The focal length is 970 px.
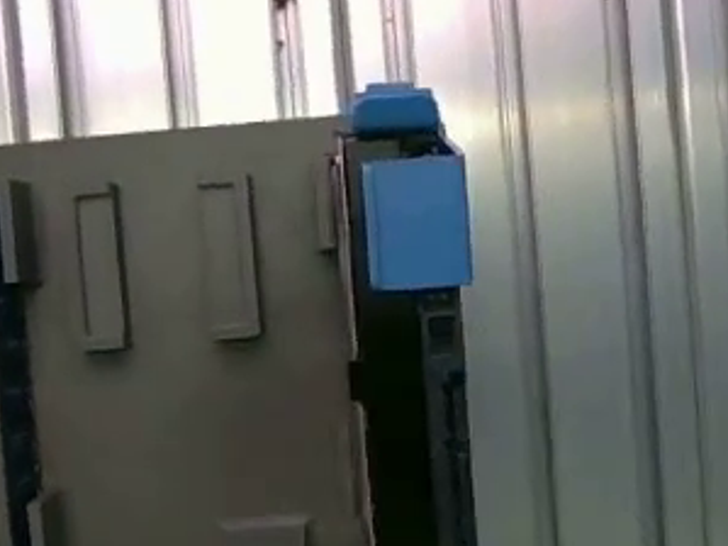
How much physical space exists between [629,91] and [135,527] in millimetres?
241

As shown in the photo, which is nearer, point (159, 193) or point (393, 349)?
point (393, 349)

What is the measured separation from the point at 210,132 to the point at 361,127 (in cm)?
16.5

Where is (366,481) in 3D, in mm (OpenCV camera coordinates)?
(0, 44, 202)

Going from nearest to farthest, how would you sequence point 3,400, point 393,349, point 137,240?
point 393,349 → point 3,400 → point 137,240

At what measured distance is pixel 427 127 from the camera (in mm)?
195

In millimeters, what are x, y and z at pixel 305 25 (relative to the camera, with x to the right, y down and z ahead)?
(-21, -90, 354)

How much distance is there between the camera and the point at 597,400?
14.12 inches

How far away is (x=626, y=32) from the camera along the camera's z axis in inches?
14.23

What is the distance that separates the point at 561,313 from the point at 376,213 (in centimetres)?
18.0

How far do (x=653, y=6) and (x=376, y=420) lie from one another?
0.752 ft

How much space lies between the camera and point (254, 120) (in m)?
0.346

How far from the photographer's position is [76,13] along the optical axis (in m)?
0.351

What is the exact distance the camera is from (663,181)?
1.178 ft

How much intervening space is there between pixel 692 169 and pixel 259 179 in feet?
0.521

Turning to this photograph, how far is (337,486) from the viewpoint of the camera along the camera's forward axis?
1.140ft

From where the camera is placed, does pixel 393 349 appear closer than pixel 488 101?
Yes

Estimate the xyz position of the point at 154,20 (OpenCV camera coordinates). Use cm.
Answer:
(-7.6, -9.2, 35.2)

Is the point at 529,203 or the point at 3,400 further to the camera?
the point at 529,203

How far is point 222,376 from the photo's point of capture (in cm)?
34.5

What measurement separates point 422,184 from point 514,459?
0.623 ft

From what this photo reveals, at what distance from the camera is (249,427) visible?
0.346m

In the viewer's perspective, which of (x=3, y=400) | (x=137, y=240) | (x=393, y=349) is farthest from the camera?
(x=137, y=240)
